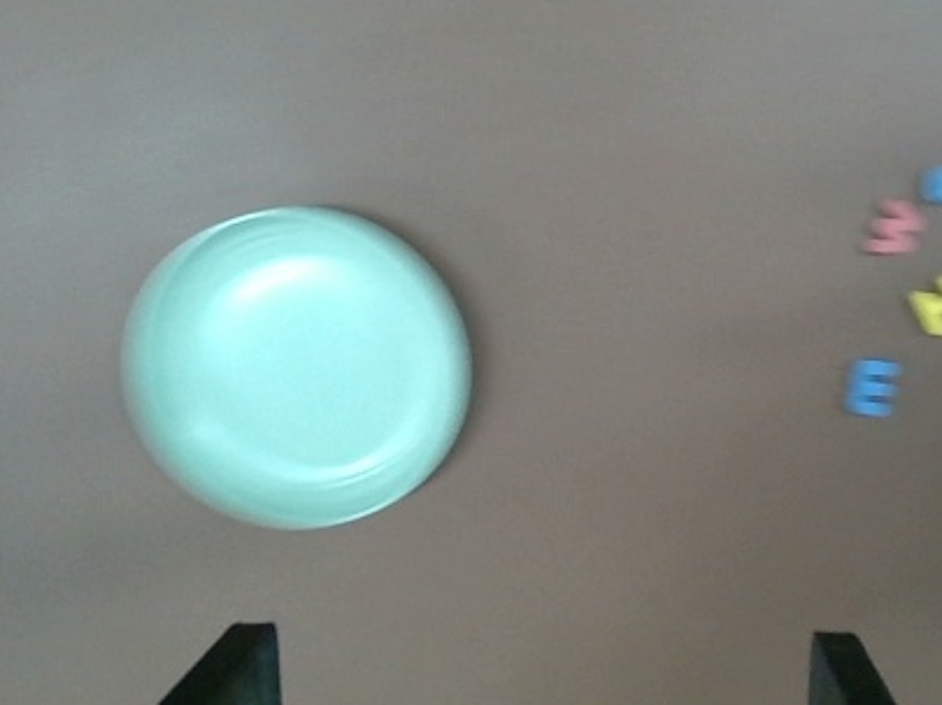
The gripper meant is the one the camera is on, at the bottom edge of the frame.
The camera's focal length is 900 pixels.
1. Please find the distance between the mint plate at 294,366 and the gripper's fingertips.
approx 44.8 cm
